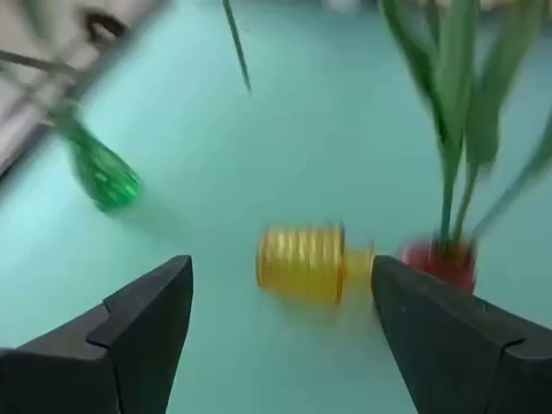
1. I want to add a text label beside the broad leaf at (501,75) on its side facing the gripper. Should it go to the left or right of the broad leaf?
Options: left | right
left
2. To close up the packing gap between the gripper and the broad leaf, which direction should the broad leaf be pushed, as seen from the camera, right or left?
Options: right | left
left
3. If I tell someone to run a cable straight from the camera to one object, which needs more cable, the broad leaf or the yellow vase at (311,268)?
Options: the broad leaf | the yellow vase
the yellow vase
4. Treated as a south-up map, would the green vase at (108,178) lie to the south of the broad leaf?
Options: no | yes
no
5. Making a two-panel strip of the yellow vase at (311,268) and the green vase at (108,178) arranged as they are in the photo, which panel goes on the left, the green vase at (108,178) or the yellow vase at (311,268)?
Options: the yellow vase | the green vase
the green vase
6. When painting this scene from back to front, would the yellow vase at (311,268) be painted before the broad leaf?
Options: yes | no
yes
